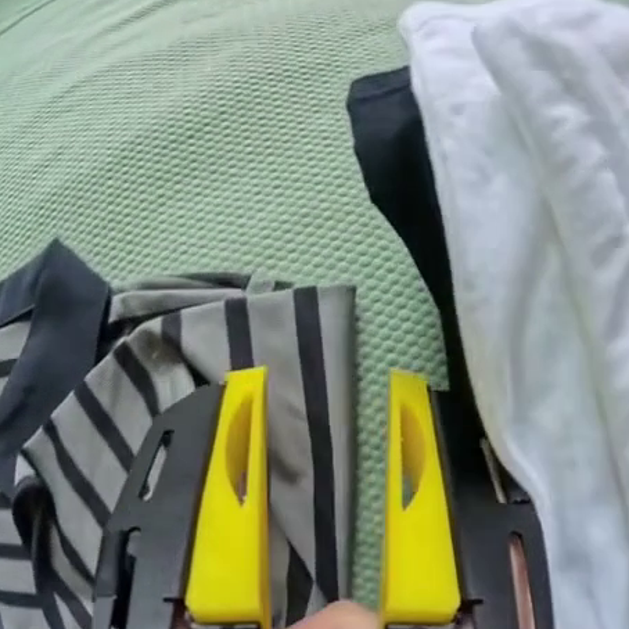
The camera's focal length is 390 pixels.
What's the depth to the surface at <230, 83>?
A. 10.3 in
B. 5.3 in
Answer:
A. 10.3 in
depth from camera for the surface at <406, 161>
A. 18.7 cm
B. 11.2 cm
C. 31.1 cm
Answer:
B. 11.2 cm
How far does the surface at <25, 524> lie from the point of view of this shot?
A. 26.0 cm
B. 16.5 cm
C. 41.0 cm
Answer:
B. 16.5 cm
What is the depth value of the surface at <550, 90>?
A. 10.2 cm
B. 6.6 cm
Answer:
B. 6.6 cm
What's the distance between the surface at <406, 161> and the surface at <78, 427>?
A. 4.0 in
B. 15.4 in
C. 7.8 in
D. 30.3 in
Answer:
C. 7.8 in
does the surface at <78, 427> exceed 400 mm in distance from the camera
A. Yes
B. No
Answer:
B. No
